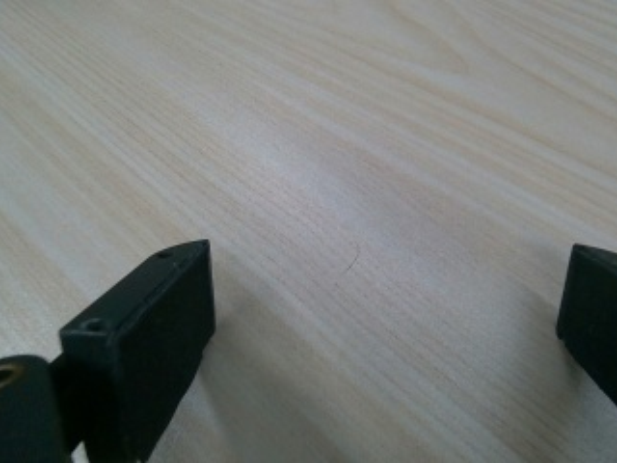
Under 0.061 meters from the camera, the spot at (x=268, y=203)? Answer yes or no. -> No
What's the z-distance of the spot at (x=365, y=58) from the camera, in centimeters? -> About 14.7 centimeters
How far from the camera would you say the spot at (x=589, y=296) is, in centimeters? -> About 7.4 centimeters
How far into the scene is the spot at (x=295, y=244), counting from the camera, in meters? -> About 0.114 meters
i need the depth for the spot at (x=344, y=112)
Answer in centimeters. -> About 13.5 centimeters
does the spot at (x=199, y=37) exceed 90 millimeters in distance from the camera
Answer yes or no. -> Yes
